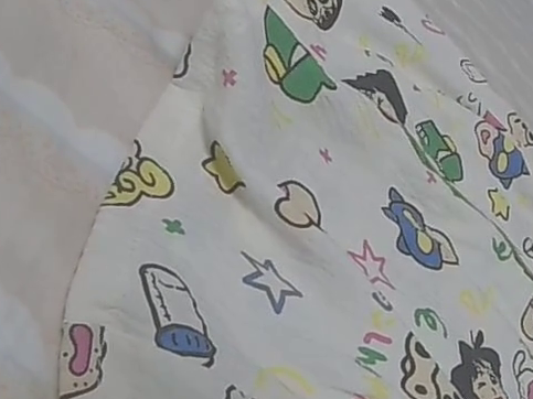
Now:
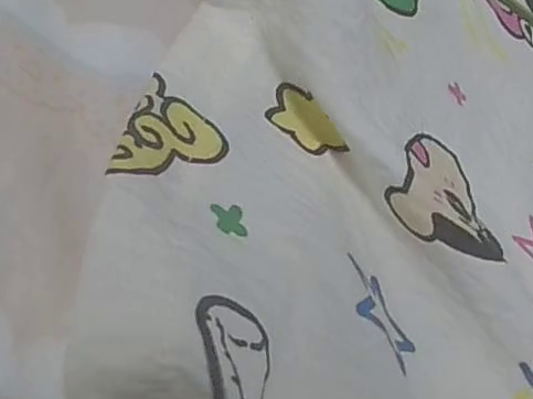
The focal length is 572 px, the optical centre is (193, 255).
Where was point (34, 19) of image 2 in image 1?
[54, 123]
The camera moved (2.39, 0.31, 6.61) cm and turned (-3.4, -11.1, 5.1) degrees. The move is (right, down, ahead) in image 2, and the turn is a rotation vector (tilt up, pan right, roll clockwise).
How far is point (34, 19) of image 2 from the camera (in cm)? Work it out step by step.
In image 1: (54, 123)
Lens distortion: too large to triangulate
Depth by eye ≈ 13.3 cm
